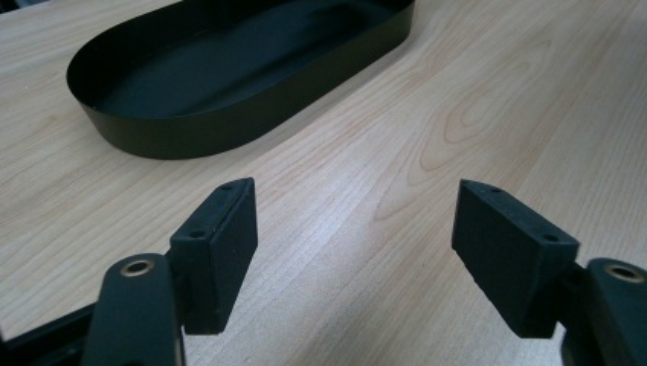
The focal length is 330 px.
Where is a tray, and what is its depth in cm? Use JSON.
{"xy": [189, 133], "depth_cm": 18.5}
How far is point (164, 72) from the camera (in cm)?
25.9
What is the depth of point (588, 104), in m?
0.224
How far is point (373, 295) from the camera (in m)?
0.141
